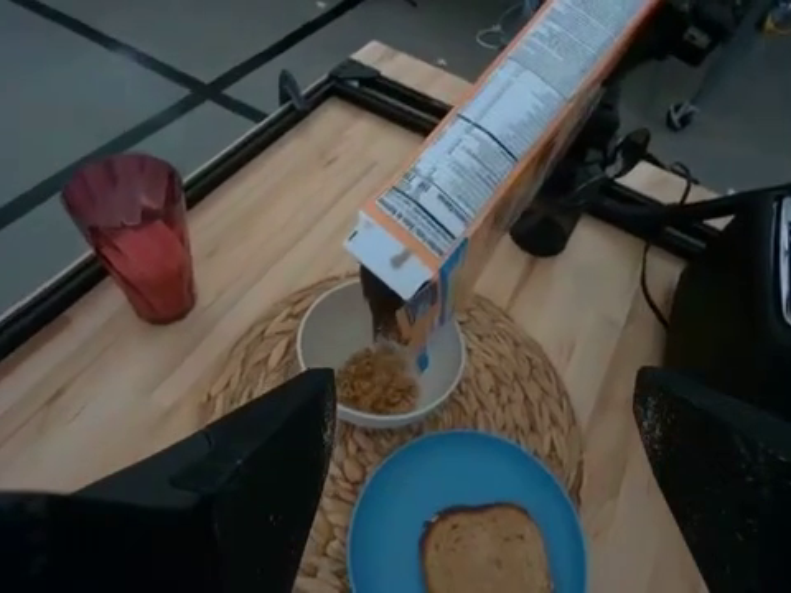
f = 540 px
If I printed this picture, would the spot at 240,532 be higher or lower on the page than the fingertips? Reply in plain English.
The spot at 240,532 is lower in the picture.
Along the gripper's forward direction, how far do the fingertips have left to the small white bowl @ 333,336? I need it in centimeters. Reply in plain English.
Measured along the approach axis, the fingertips are short of the small white bowl @ 333,336 by 37.7 cm.
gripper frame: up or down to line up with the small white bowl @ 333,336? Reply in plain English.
In the gripper's own frame, the vertical direction toward the small white bowl @ 333,336 is down.
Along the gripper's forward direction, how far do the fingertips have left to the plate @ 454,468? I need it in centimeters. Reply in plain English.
Measured along the approach axis, the fingertips are short of the plate @ 454,468 by 31.0 cm.
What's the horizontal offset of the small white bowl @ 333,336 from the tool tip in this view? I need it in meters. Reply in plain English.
Centering the tool tip on the small white bowl @ 333,336 calls for a sideways translation of 0.119 m left.
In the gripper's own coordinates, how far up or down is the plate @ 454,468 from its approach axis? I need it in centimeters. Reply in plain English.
In the gripper's frame, the vertical correction needed to align with the plate @ 454,468 is 25.5 cm down.
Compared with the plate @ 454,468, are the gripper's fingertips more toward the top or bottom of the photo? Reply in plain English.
The gripper's fingertips are closer to the top edge than the plate @ 454,468.
